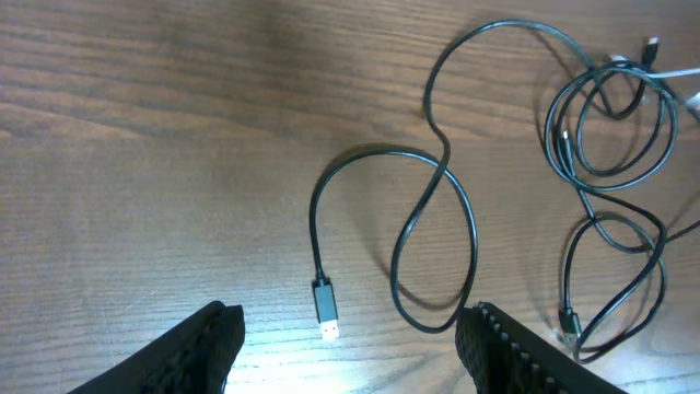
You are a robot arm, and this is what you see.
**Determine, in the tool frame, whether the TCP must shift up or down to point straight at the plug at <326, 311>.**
down

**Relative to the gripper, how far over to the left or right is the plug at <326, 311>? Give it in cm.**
1.9 cm to the left

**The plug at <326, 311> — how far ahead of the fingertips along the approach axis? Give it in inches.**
5.0 in

